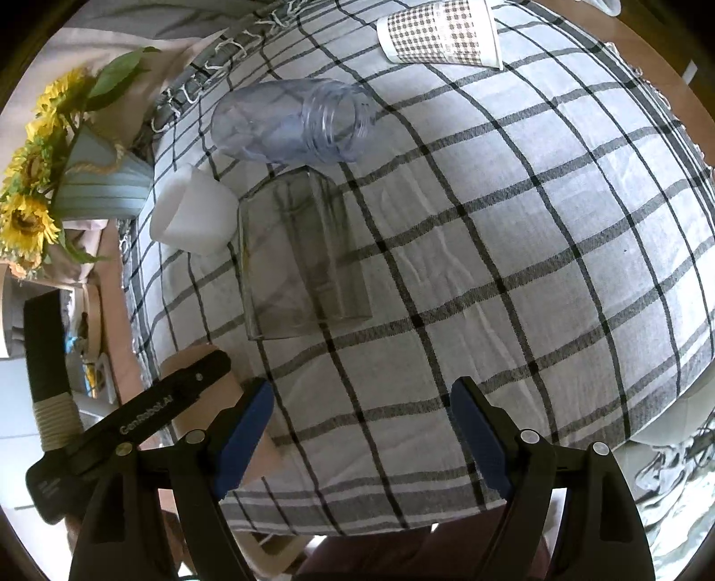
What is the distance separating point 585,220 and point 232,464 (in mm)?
219

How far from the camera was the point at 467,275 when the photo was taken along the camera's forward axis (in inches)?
6.13

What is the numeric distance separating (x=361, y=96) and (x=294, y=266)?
12.5cm

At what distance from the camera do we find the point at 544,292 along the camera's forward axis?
5.47 inches

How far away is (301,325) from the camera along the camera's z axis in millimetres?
135

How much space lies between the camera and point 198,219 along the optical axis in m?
0.173

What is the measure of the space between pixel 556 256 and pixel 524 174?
0.190ft

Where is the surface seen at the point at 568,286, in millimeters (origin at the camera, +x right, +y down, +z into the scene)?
(126, -12, 133)

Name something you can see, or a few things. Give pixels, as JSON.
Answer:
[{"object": "pink cup", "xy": [187, 357]}, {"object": "grey see-through cup", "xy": [299, 259]}, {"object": "checked paper cup", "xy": [442, 31]}, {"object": "sunflower pot", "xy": [90, 188]}, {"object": "clear bluish jar", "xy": [291, 120]}]

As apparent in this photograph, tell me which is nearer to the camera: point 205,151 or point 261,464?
point 261,464

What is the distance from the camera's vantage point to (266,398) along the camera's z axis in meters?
0.100

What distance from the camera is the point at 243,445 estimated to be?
76 millimetres

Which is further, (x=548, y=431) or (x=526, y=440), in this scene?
(x=548, y=431)

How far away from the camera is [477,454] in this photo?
0.257ft

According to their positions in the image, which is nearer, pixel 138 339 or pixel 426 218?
pixel 426 218

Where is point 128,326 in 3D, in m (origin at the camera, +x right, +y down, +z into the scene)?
(-0.361, 0.029, 0.311)

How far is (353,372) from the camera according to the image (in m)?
0.179

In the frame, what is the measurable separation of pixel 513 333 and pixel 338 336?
112 millimetres
